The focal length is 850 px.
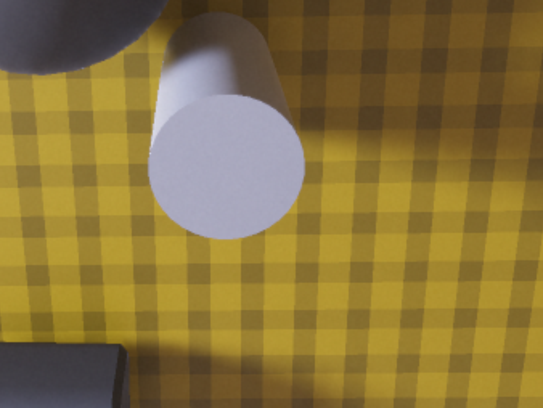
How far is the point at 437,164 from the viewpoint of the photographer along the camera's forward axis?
26.3 cm

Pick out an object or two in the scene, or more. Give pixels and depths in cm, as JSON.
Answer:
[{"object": "cylinder", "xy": [222, 130], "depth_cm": 16.8}]

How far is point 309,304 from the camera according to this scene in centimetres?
28.0

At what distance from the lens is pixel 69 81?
0.796 ft

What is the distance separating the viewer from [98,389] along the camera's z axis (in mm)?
250
